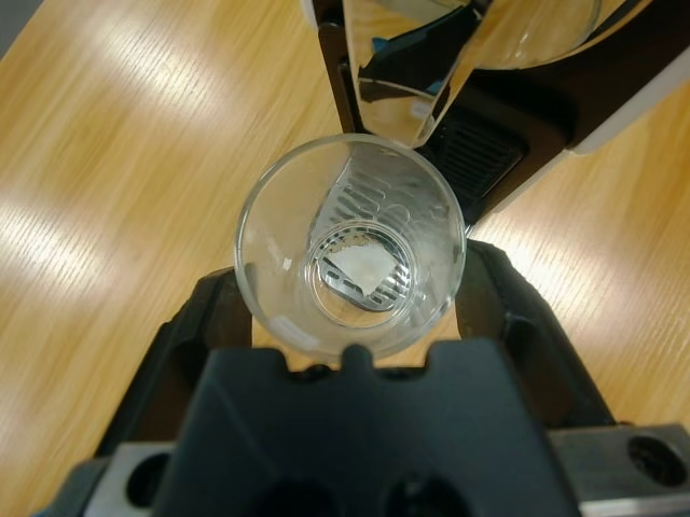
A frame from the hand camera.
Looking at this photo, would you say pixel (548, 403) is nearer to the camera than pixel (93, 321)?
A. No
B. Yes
B
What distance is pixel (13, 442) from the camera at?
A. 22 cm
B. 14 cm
A
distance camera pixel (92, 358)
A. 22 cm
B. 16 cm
A
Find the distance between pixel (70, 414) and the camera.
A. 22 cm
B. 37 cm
A
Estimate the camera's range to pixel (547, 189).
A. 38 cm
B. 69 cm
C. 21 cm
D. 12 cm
C
